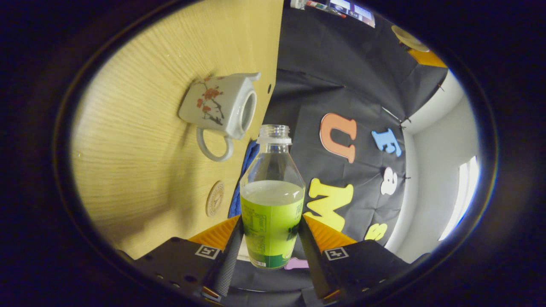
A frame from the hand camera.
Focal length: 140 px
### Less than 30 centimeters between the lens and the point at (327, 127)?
nope

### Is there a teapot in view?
yep

